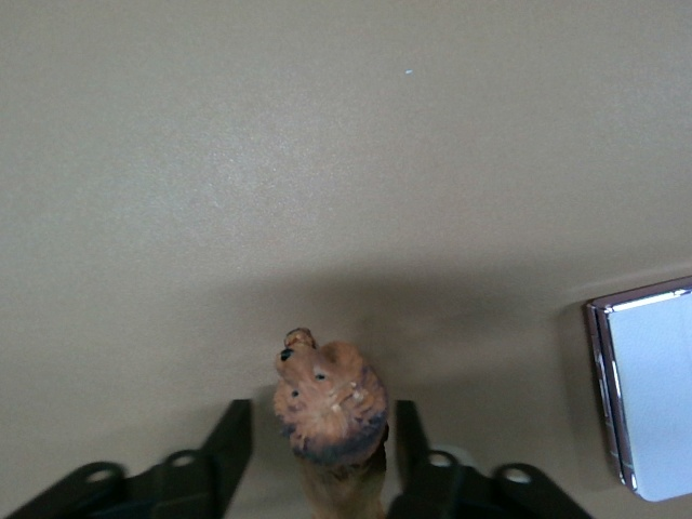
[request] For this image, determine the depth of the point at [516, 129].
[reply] About 177 mm
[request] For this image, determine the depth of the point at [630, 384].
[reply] About 180 mm
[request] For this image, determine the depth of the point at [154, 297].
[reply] About 176 mm
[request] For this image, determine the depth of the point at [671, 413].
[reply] About 181 mm
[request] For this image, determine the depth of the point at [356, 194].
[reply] About 176 mm
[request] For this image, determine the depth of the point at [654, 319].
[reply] About 176 mm
